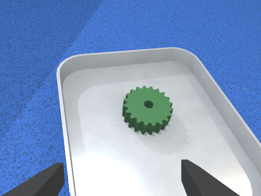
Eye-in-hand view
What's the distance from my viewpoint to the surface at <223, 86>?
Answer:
Approx. 295 mm
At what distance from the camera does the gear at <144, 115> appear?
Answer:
Approx. 219 mm
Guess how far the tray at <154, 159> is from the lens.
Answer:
Approx. 208 mm
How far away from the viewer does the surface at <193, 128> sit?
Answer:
Approx. 238 mm
